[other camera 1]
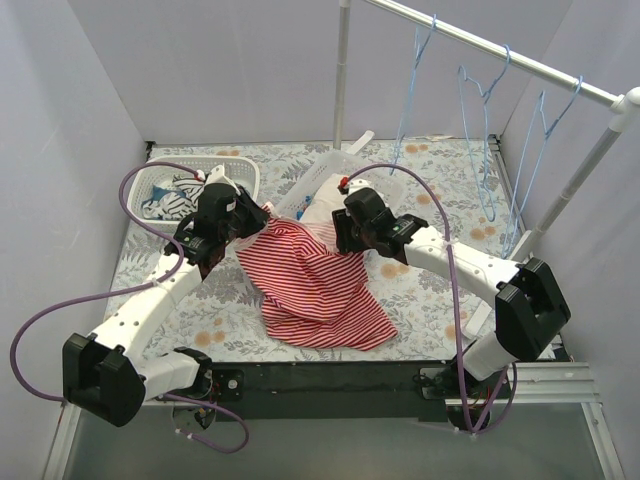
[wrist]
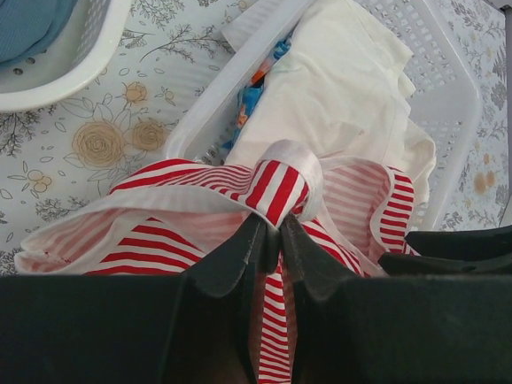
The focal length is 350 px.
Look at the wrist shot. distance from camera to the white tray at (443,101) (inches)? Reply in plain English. Around 17.5 inches.
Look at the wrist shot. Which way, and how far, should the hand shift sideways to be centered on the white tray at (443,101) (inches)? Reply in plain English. It comes to 8.5 inches right.
